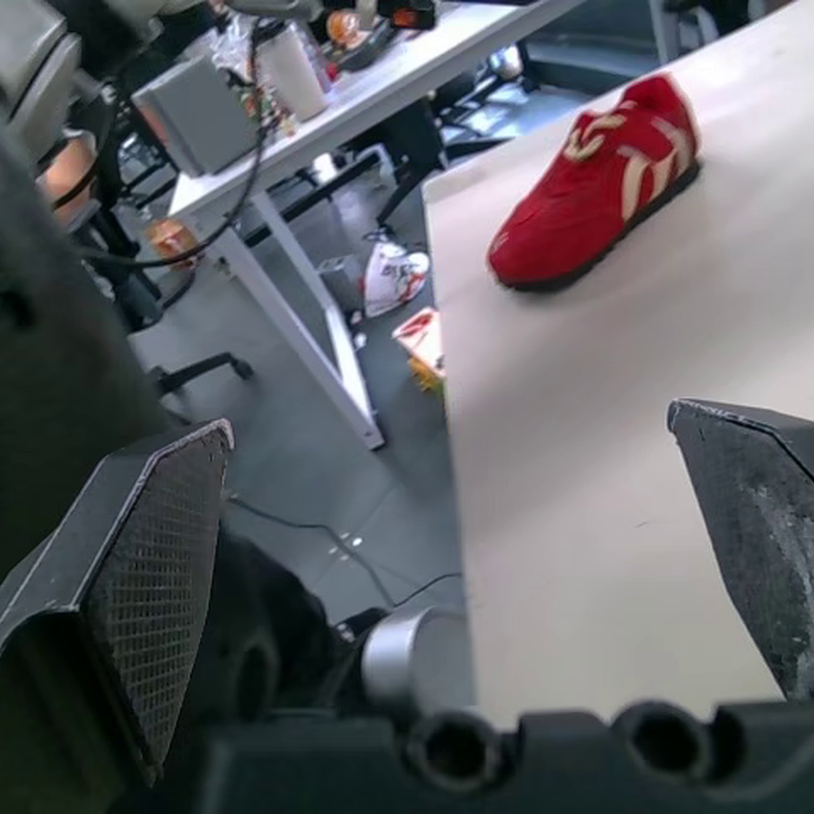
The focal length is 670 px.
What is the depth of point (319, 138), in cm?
108.8
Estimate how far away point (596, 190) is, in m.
0.396
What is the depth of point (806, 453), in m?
0.073
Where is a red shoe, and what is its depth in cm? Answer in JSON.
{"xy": [628, 160], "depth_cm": 39.2}
